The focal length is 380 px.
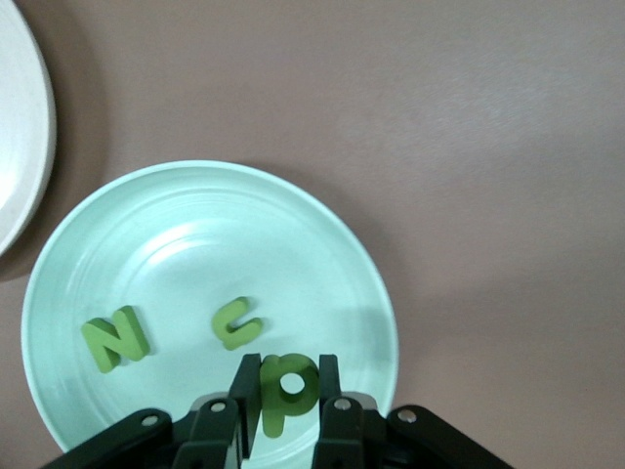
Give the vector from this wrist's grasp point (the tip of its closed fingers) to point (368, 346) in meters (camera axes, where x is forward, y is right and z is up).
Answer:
(0.038, 0.040, 0.001)

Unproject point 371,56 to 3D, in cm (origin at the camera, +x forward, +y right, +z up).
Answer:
(20.0, 3.0, 9.6)

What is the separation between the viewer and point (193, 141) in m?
0.211

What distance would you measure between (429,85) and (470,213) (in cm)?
7.2

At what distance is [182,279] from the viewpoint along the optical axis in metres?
0.214

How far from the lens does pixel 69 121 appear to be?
0.214 m

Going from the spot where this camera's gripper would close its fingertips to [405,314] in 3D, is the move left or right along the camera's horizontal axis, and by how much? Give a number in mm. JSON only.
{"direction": "right", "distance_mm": 63}

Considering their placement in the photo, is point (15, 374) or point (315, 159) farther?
point (15, 374)

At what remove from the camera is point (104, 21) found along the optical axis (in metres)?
0.207

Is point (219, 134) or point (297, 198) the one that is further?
point (219, 134)

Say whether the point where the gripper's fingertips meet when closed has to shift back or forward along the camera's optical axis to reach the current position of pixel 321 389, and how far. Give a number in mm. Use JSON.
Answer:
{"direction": "back", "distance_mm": 35}

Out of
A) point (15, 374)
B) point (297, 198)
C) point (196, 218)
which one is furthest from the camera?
point (15, 374)

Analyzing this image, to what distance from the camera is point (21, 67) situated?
19.8cm

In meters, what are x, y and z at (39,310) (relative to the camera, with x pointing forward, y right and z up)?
(0.202, -0.148, -0.040)

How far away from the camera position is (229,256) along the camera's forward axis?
211mm

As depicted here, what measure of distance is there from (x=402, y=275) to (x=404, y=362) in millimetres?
52

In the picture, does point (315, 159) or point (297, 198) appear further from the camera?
point (315, 159)

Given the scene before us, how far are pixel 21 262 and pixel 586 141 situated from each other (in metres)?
0.328

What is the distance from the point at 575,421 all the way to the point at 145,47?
32.3cm

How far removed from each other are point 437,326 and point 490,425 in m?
0.068

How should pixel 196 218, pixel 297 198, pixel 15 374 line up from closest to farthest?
pixel 297 198, pixel 196 218, pixel 15 374

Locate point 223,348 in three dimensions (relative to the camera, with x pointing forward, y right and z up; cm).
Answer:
(21.7, -5.2, -6.4)

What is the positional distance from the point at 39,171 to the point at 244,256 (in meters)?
0.112

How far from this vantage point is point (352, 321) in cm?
20.6

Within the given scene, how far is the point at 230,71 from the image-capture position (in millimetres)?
206

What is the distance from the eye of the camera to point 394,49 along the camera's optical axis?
0.199 metres

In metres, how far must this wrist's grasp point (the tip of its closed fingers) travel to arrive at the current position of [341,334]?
0.052
